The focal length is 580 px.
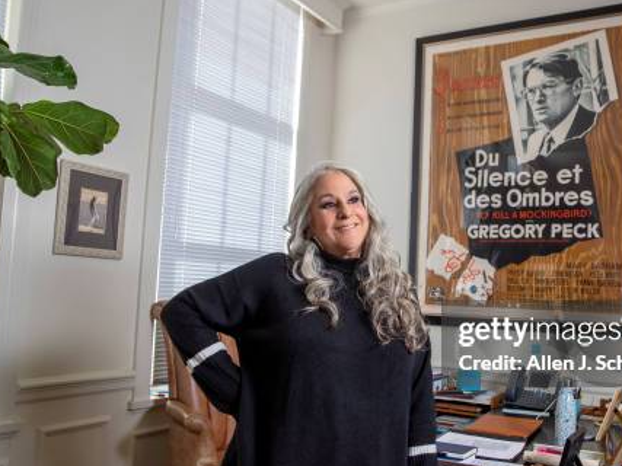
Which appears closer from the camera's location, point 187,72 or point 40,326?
point 40,326

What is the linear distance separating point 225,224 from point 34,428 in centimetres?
147

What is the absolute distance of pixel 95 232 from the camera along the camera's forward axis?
2719 millimetres

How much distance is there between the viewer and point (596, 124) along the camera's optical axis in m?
3.27

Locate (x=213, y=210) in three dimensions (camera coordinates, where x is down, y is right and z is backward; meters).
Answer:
(-0.13, -0.56, -3.42)

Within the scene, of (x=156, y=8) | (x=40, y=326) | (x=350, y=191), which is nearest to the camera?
(x=350, y=191)

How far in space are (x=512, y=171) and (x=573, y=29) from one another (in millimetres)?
920

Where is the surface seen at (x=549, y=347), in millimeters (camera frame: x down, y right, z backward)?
(672, 1404, -3281)

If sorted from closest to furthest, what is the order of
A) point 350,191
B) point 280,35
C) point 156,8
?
point 350,191
point 156,8
point 280,35

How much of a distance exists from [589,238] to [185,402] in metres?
2.37

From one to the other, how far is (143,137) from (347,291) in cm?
182

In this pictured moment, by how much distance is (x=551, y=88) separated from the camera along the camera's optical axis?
3434 millimetres

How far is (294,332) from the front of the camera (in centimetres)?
139

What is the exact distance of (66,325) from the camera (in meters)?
2.61

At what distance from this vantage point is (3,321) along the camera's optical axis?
2388 mm

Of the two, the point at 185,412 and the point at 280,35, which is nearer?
the point at 185,412

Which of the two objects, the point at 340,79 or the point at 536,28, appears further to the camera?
the point at 340,79

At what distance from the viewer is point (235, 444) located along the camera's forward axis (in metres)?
1.41

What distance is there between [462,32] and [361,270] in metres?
2.84

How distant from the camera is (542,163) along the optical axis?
341cm

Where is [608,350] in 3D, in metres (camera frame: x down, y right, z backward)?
(0.67, 1.69, -3.15)

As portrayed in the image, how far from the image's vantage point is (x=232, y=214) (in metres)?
3.55

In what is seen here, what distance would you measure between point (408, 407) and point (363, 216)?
0.52 metres
